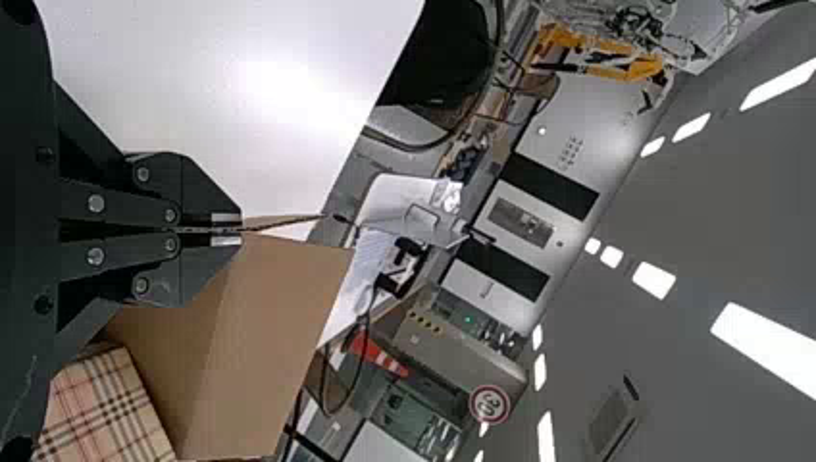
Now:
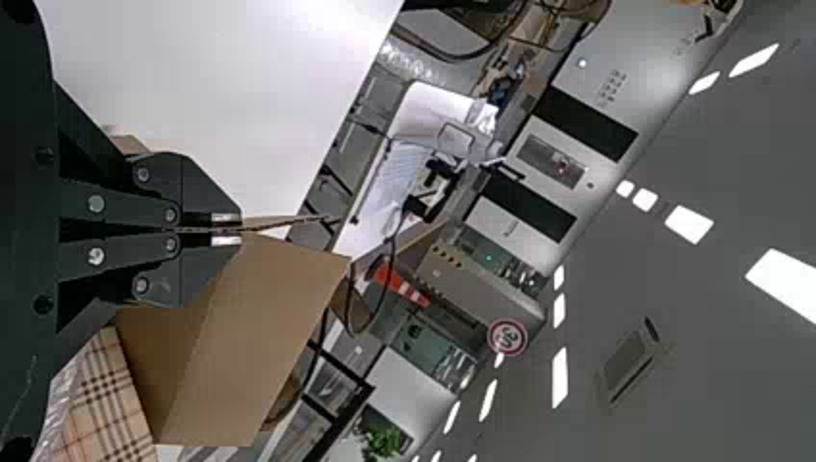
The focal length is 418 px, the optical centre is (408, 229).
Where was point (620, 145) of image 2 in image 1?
[584, 205]
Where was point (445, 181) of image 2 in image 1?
[414, 259]
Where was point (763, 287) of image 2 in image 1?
[727, 341]
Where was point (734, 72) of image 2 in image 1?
[676, 137]
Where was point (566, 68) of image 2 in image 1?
[527, 136]
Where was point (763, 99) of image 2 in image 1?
[704, 161]
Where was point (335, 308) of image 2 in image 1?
[310, 387]
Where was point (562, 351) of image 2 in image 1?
[547, 415]
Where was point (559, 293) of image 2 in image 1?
[538, 353]
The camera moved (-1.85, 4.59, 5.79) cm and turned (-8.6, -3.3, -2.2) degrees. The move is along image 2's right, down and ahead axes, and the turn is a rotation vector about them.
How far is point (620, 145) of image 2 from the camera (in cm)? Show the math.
Match in image 1: (584, 205)
Lens distortion: small
Corrected for the turn = (584, 205) rotated by (8.6, 3.3, 2.2) degrees = (619, 147)
Shift in y = 147 - 145 = 2 px, too small to triangulate
Depth ~ 933.2 cm
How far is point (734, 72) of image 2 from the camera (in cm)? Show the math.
Match in image 1: (676, 137)
Lens distortion: small
Corrected for the turn = (676, 137) rotated by (8.6, 3.3, 2.2) degrees = (730, 75)
Shift in x = 730 - 734 = -4 px, too small to triangulate
Depth ~ 654.7 cm
